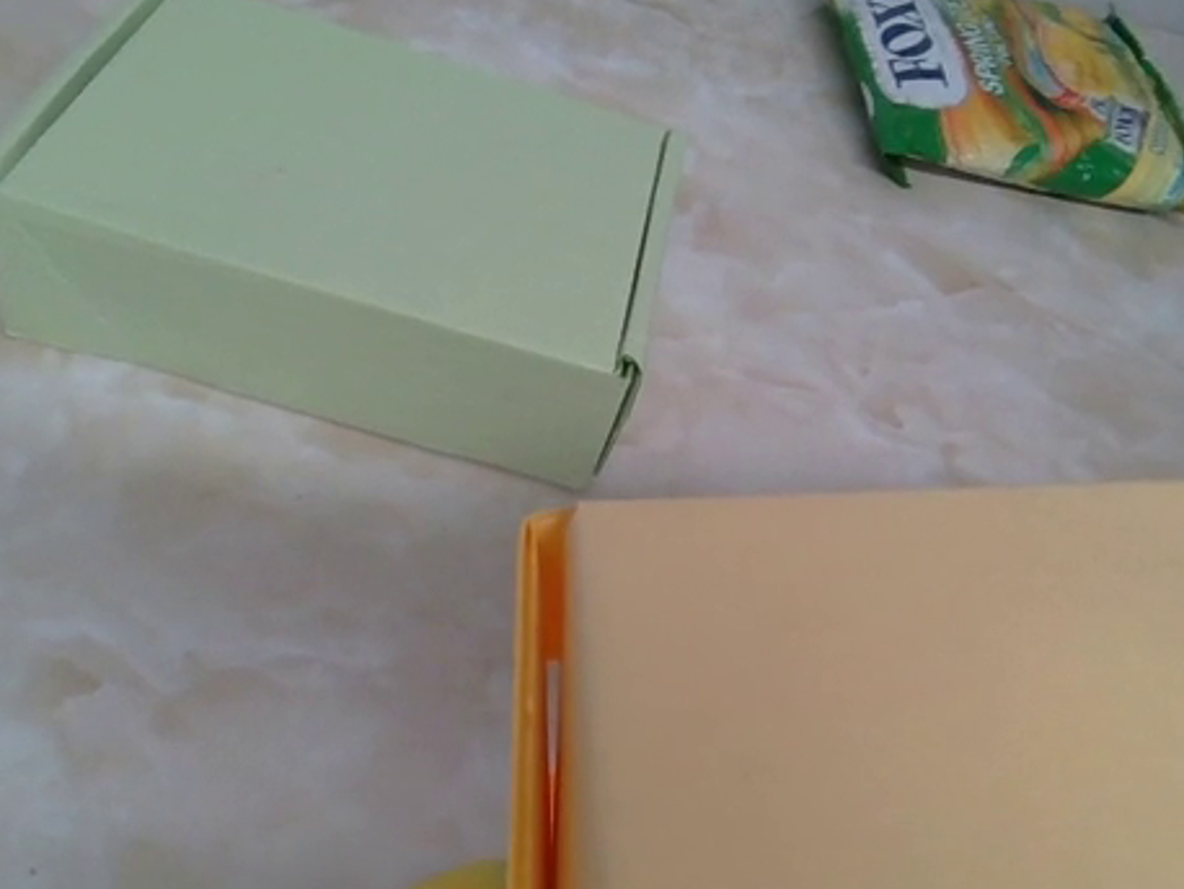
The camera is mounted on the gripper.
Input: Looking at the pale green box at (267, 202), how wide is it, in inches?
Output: 5.9 inches
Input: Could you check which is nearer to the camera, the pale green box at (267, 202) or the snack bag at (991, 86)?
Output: the pale green box
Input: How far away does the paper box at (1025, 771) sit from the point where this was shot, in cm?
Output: 6.0 centimeters
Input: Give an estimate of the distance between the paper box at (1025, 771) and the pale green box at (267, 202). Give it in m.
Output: 0.216 meters
